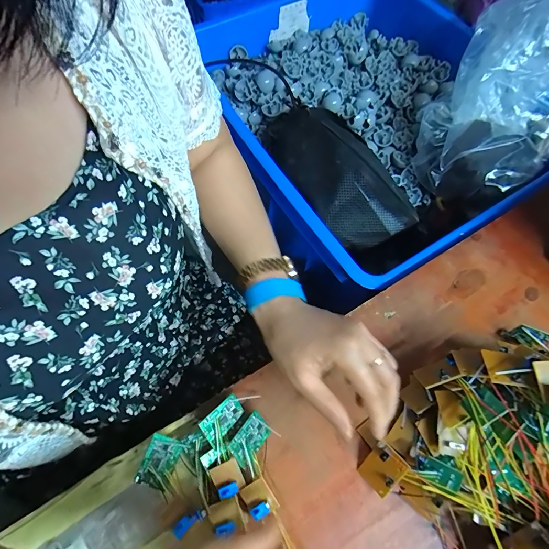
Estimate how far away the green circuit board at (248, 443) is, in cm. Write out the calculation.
Edges: (264, 420), (236, 460)
Actual size ≈ 4.6 cm
Apparent size = √((264 - 236)² + (460 - 420)²) = 49 px
Focal length ≈ 330 px
Distance from the camera = focal length × actual size / apparent size = 330 × 4.6 / 49 = 31.0 cm
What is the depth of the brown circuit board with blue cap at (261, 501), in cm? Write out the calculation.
Edges: (255, 480), (275, 515)
Actual size ≈ 3.5 cm
Apparent size = √((275 - 255)² + (515 - 480)²) = 40 px
Distance from the camera = focal length × actual size / apparent size = 330 × 3.5 / 40 = 28.9 cm
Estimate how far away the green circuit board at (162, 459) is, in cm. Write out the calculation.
Edges: (170, 436), (152, 487)
Actual size ≈ 5.0 cm
Apparent size = √((170 - 152)² + (487 - 436)²) = 54 px
Distance from the camera = focal length × actual size / apparent size = 330 × 5.0 / 54 = 30.6 cm
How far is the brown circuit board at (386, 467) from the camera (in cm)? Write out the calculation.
Edges: (396, 452), (367, 484)
Actual size ≈ 3.9 cm
Apparent size = √((396 - 367)² + (484 - 452)²) = 43 px
Distance from the camera = focal length × actual size / apparent size = 330 × 3.9 / 43 = 29.9 cm
